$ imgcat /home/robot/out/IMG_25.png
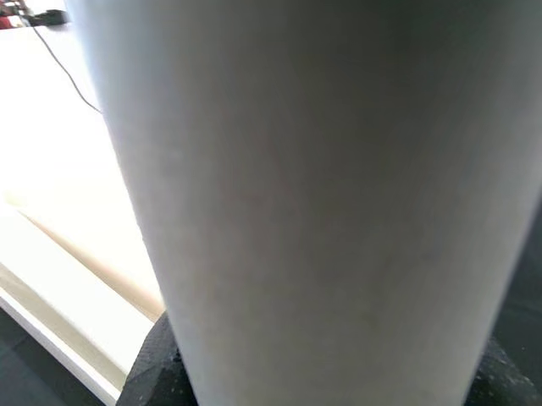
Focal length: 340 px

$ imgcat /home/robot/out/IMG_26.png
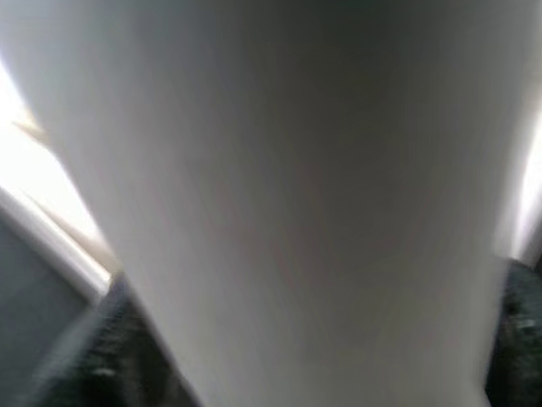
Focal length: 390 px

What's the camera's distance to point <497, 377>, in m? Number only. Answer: 0.064
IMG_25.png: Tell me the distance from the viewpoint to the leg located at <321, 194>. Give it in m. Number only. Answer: 0.042
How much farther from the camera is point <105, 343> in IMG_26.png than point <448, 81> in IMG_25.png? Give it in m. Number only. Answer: 0.021
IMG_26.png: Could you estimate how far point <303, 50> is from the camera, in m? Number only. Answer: 0.037
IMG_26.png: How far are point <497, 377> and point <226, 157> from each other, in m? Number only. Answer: 0.059
